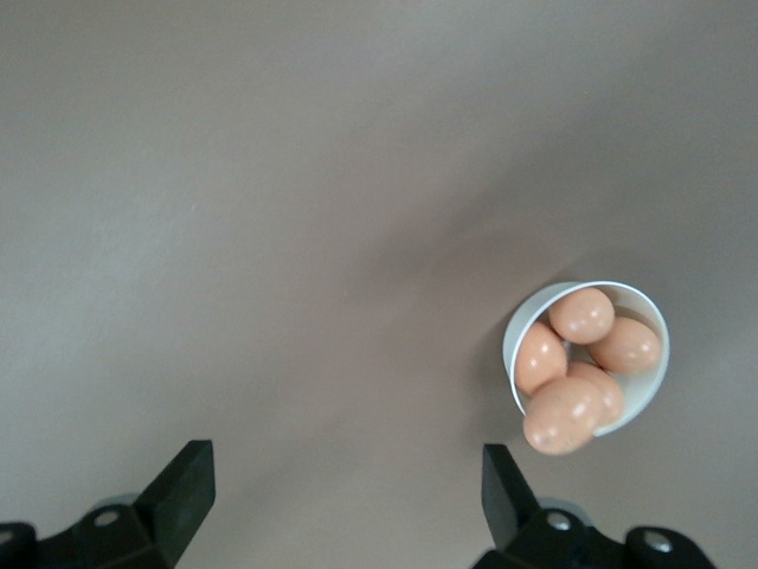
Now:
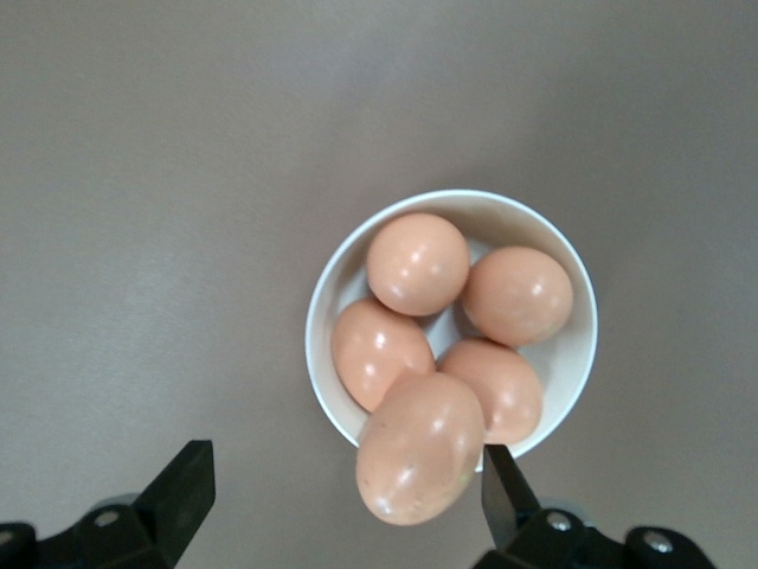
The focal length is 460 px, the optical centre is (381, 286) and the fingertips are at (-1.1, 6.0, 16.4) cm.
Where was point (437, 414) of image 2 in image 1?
[581, 400]
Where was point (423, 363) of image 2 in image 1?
[563, 370]
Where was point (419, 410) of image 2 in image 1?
[571, 396]
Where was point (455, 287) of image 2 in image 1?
[603, 335]
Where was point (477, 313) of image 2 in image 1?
[604, 350]
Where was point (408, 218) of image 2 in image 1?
[591, 290]
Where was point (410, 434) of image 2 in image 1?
[562, 408]
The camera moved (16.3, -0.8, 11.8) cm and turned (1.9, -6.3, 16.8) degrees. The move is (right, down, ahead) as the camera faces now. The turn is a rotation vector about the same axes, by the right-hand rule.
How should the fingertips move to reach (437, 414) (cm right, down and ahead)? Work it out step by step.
Match in image 1: (581, 400)
Lens distortion: small
Without the rotation = (581, 400) rotated by (-1.9, 6.3, -16.8) degrees = (675, 349)
Shift in x = 675 − 437 = 238 px
Pixels from centre = 675 − 381 = 294 px
Depth = (focal length × move right − pixels from centre × move ahead) / shift = (460 × 16.3 − 294 × 11.8) / 238 = (7498 − 3469.2) / 238 = 4028.8 / 238 = 16.9 cm
Right of the camera = (x − centre x) × depth / focal length = (437 − 381) × 16.9 / 460 = 2.1 cm
Down from the camera = (y − centre y) × depth / focal length = (414 − 286) × 16.9 / 460 = 4.7 cm
From the fingertips = (right, down, depth) − fingertips = (2.1, 4.7, 16.9) − (-1.1, 6.0, 16.4) = (3.2, -1.3, 0.5) cm
If I closed now, would that point be between the fingertips? maybe
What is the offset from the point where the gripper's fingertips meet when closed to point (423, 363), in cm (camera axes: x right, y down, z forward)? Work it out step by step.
Match in image 1: (563, 370)
Lens distortion: small
Without the rotation = (563, 370) rotated by (-1.9, 6.3, -16.8) degrees = (645, 323)
Shift in x = 645 − 423 = 222 px
Pixels from centre = 645 − 381 = 264 px
Depth = (focal length × move right − pixels from centre × move ahead) / shift = (460 × 16.3 − 264 × 11.8) / 222 = (7498 − 3115.2) / 222 = 4382.8 / 222 = 19.7 cm
Right of the camera = (x − centre x) × depth / focal length = (423 − 381) × 19.7 / 460 = 1.8 cm
Down from the camera = (y − centre y) × depth / focal length = (363 − 286) × 19.7 / 460 = 3.3 cm
From the fingertips = (right, down, depth) − fingertips = (1.8, 3.3, 19.7) − (-1.1, 6.0, 16.4) = (2.9, -2.7, 3.3) cm
If I closed now, would that point be between the fingertips? no
